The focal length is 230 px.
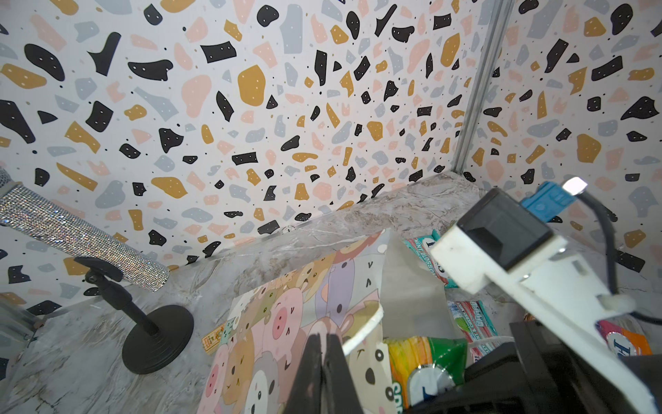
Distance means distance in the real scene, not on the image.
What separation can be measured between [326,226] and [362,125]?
0.264m

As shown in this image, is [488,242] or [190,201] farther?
[190,201]

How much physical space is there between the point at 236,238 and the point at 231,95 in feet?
1.062

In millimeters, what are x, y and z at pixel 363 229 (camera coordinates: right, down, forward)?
(97, 27, 602)

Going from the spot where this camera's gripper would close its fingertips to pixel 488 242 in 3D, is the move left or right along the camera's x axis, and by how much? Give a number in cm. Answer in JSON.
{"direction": "right", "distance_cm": 7.7}

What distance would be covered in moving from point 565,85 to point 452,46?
259 millimetres

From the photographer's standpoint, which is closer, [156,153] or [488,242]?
[488,242]

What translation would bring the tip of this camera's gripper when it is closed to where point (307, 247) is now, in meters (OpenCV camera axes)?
(-0.048, 0.015, 0.478)

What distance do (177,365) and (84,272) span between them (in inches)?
12.19

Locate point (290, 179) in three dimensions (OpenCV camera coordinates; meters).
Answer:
(-0.093, -0.094, 0.587)

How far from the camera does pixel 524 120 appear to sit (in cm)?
60.5

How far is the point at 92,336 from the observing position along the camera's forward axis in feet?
1.463

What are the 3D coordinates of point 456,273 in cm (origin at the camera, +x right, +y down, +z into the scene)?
(6.5, 2.6, 11.6)

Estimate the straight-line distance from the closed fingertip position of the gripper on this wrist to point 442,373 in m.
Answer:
0.093

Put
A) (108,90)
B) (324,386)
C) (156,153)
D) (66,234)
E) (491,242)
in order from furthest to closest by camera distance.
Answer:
(156,153) → (108,90) → (66,234) → (491,242) → (324,386)

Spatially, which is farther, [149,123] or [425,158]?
[425,158]

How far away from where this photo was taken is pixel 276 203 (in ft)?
1.993

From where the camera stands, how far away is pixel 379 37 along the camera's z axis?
496 millimetres

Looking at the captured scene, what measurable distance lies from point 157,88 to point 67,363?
484 mm

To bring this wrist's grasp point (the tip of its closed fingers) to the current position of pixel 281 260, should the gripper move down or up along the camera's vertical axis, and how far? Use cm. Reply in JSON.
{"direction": "down", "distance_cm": 4.1}

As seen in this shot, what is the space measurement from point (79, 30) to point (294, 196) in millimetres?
437

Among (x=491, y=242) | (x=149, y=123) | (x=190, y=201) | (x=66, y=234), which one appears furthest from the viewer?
(x=190, y=201)

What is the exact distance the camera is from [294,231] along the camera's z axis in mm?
620

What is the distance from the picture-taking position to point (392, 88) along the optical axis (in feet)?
1.873

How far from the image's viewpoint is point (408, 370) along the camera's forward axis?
145 millimetres

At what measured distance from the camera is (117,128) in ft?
1.296

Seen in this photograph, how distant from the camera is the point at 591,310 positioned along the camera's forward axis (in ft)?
0.324
